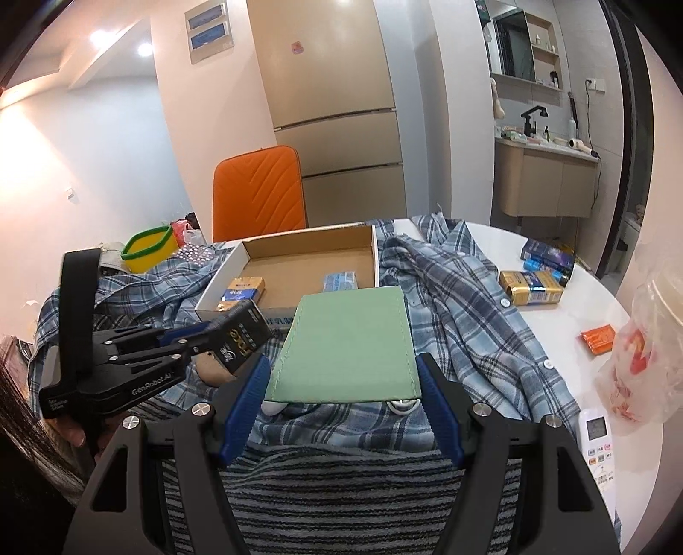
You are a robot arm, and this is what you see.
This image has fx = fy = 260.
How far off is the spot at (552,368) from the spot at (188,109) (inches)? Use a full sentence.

The 3D distance between the spot at (188,109) and the spot at (552,368) comes to 81.1in.

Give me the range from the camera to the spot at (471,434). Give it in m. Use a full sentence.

Measured from the camera, the spot at (471,434) is 0.063m away.

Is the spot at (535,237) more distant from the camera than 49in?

yes

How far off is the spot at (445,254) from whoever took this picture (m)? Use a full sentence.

In this image, the depth of the spot at (445,254) is roughly 0.354m.

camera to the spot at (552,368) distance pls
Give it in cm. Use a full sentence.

From the lens, the spot at (552,368) is about 19.7cm away.

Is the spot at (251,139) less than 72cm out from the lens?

no

